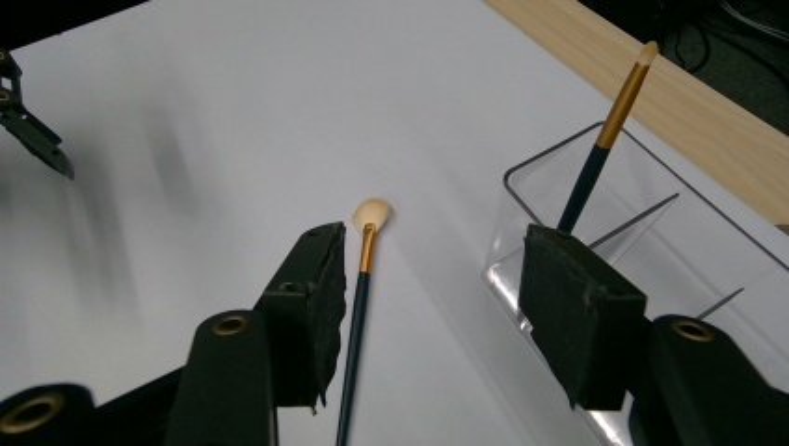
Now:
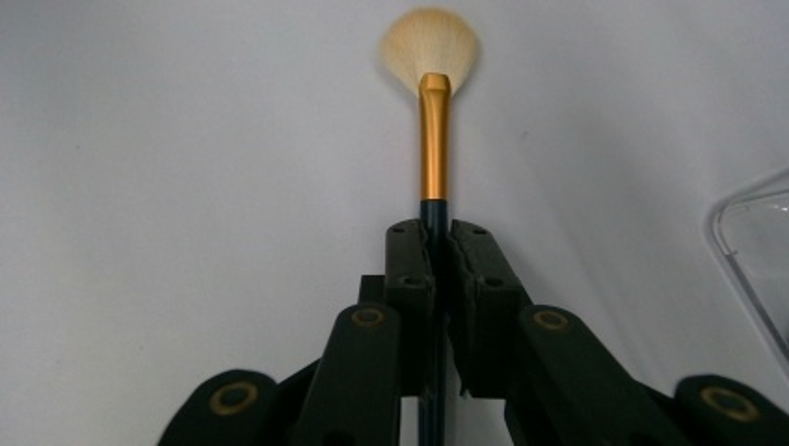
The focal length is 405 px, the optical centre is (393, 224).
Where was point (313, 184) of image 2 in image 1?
hidden
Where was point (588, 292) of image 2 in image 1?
[431, 304]
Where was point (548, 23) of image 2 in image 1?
[409, 201]
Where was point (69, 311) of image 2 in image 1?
hidden
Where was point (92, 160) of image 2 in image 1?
[220, 271]
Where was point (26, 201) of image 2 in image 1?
[190, 291]
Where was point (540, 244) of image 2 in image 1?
[410, 287]
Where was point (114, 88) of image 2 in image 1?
[231, 241]
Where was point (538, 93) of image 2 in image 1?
[406, 228]
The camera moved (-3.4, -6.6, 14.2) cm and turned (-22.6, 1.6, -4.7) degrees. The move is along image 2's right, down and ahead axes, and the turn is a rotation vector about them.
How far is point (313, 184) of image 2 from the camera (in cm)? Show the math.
Same point in image 1: hidden, so can't triangulate
Depth by eye ≈ 11.2 cm
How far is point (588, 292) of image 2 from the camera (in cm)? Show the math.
Same point in image 1: (431, 304)
Lens distortion: small
With the camera's turn undone = (431, 304) rotated by (22.6, -1.6, 4.7) degrees = (419, 145)
Shift in x = 419 - 588 = -169 px
Pixels from centre = 419 - 393 = 26 px
Depth = (focal length × move right - pixels from centre × move ahead) / shift = (405 × (-3.4) - 26 × 14.2) / (-169) = (-1377 - 369.2) / (-169) = -1746.2 / (-169) = 10.3 cm
